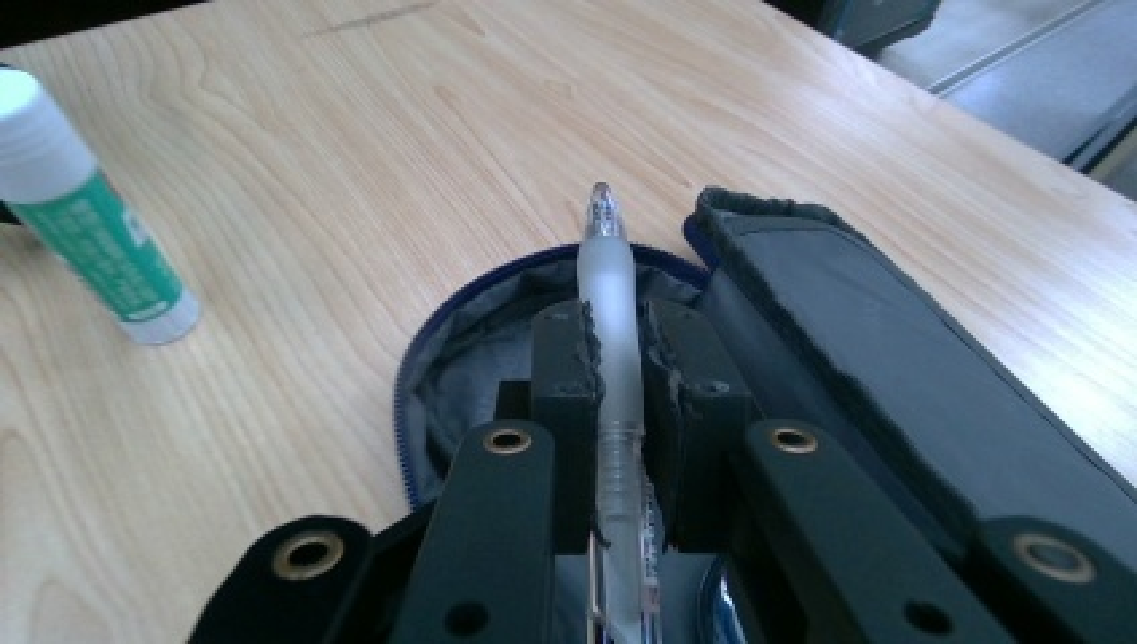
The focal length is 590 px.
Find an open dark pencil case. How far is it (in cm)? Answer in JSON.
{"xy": [862, 352], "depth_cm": 17.6}
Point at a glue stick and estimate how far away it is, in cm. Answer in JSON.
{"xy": [95, 226], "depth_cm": 17.5}
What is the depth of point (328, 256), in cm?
24.7
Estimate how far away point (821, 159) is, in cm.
30.6
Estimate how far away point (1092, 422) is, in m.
0.22
